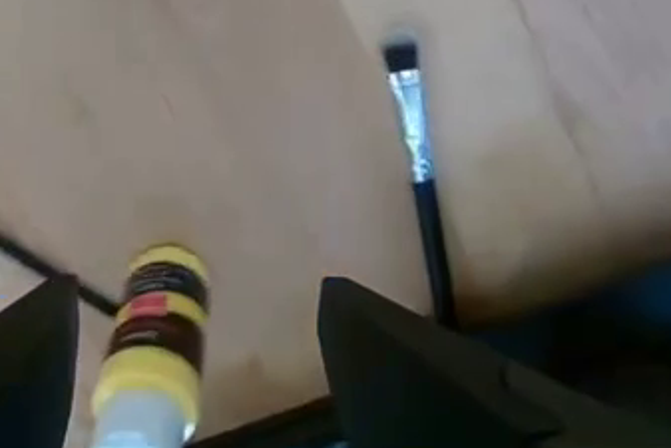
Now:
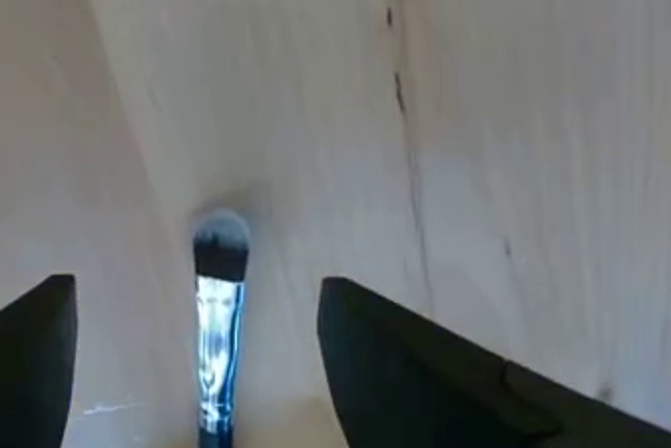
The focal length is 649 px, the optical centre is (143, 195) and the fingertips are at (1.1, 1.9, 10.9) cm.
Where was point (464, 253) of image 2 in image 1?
[553, 16]
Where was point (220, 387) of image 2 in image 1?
[420, 148]
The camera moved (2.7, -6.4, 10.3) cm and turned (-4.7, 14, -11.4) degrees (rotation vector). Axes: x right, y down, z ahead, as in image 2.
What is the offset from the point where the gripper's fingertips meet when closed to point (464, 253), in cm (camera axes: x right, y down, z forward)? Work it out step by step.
Match in image 1: (553, 16)
Lens distortion: small
With the camera's turn undone = (553, 16) rotated by (4.7, -14, 11.4) degrees = (392, 45)
Parallax in y = 45 − 253 = -208 px
Pixels from centre = 45 − 195 = -150 px
Depth = (focal length × move down − pixels from centre × move ahead) / parallax = (649 × (-6.4) − (-150) × 10.3) / (-208) = (-4153.6 − (-1545)) / (-208) = -2608.6 / (-208) = 12.5 cm
Right of the camera = (x − centre x) × depth / focal length = (464 − 143) × 12.5 / 649 = 6.2 cm
Down from the camera = (y − centre y) × depth / focal length = (253 − 195) × 12.5 / 649 = 1.1 cm
From the fingertips = (right, down, depth) − fingertips = (6.2, 1.1, 12.5) − (1.1, 1.9, 10.9) = (5.1, -0.8, 1.6) cm
Between the fingers? no
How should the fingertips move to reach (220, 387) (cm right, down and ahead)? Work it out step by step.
Match in image 1: (420, 148)
Lens distortion: small
With the camera's turn undone = (420, 148) rotated by (4.7, -14, 11.4) degrees = (258, 137)
Parallax in y = 137 − 387 = -250 px
Pixels from centre = 137 − 195 = -58 px
Depth = (focal length × move down − pixels from centre × move ahead) / parallax = (649 × (-6.4) − (-58) × 10.3) / (-250) = (-4153.6 − (-597.4)) / (-250) = -3556.2 / (-250) = 14.2 cm
Right of the camera = (x − centre x) × depth / focal length = (220 − 143) × 14.2 / 649 = 1.7 cm
Down from the camera = (y − centre y) × depth / focal length = (387 − 195) × 14.2 / 649 = 4.2 cm
From the fingertips = (right, down, depth) − fingertips = (1.7, 4.2, 14.2) − (1.1, 1.9, 10.9) = (0.6, 2.3, 3.3) cm
Between the fingers? no
